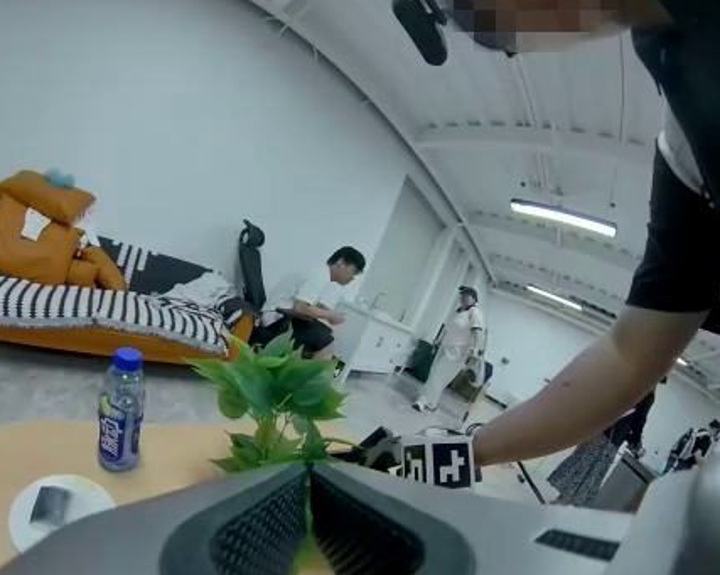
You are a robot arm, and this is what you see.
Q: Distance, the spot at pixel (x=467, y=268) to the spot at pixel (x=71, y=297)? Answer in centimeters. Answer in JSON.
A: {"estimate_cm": 585.2}
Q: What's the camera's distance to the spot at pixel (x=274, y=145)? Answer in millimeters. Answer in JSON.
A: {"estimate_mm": 1878}
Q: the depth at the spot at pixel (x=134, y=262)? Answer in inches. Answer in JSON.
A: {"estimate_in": 49.4}
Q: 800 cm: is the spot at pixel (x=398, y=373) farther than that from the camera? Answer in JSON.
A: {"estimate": false}
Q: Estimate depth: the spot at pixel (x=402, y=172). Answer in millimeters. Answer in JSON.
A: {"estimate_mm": 3047}
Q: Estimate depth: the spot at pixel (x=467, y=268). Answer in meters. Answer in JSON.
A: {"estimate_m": 5.373}
